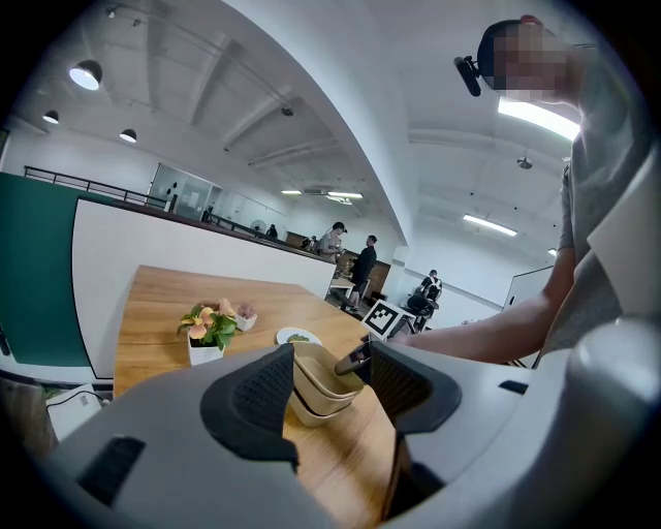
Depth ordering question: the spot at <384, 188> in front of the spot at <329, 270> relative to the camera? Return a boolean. false
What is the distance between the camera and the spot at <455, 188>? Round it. 273 cm
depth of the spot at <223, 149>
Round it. 394 cm
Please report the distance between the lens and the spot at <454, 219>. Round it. 359 cm
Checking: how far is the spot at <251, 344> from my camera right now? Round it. 38 cm
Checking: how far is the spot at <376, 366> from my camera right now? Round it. 10 cm
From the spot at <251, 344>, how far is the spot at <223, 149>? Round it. 643 cm
